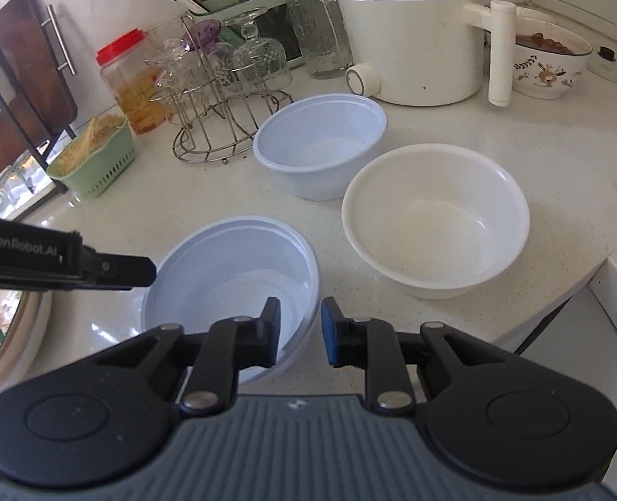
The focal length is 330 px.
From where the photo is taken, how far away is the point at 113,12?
0.376 meters

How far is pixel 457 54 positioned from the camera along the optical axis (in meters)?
0.264

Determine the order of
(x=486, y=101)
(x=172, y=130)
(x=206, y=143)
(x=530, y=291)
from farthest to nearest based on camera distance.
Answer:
(x=172, y=130), (x=206, y=143), (x=486, y=101), (x=530, y=291)

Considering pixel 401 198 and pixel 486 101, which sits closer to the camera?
pixel 401 198

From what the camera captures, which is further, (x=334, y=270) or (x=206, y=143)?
(x=206, y=143)

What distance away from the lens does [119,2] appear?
36.7cm

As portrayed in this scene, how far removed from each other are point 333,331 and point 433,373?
0.035 m

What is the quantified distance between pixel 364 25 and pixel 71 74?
47.8 centimetres

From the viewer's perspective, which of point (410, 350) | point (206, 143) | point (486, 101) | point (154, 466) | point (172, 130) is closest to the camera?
point (154, 466)

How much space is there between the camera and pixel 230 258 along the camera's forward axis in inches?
8.13

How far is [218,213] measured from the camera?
0.981 ft

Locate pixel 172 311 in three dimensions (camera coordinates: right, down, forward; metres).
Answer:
(-0.083, 0.039, 0.187)

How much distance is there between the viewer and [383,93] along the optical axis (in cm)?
32.8

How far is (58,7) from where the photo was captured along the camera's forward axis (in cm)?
31.9

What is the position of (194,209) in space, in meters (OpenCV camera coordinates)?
(-0.113, -0.040, 0.312)

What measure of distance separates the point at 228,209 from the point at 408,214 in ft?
0.532

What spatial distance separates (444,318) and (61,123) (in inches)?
24.48

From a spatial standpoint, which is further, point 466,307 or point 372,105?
point 372,105

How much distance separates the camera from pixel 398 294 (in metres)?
0.208

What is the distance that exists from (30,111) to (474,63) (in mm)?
664

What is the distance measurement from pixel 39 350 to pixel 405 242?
367 mm

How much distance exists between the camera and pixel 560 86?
0.254 meters

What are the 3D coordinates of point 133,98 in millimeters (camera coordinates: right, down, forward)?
(-282, -241, 432)
